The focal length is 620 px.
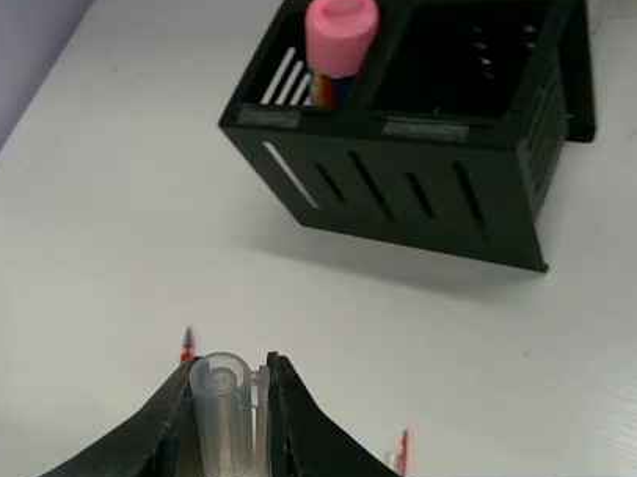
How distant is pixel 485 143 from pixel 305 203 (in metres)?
0.17

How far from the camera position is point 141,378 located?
0.48m

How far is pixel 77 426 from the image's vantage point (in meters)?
0.48

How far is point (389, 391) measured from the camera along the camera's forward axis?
39.7cm

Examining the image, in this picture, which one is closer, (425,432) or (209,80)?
(425,432)

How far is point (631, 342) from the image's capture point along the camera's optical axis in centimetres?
35.8

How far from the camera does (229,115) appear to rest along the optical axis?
0.39 m

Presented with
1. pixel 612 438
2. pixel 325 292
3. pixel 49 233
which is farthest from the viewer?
pixel 49 233

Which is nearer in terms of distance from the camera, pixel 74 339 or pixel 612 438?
pixel 612 438

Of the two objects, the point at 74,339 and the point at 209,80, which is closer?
the point at 74,339

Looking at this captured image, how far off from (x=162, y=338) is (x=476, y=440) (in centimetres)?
25.8

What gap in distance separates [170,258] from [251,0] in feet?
1.02

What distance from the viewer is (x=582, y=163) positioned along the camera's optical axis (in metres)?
0.43

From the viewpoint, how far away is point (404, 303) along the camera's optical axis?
0.42m

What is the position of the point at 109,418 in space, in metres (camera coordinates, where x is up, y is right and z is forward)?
(-0.144, -0.167, 0.474)

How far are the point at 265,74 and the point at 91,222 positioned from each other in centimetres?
28.9

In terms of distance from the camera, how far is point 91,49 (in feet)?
2.55

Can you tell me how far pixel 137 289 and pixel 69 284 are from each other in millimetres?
88

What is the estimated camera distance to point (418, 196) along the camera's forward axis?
1.232 feet

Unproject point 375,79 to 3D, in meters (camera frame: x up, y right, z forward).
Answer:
(0.088, 0.031, 0.356)

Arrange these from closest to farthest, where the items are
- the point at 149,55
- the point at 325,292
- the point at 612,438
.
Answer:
the point at 612,438 → the point at 325,292 → the point at 149,55

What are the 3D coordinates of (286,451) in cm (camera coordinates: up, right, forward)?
(-3.0, -0.5, 8.7)

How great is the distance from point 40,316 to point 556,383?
452mm
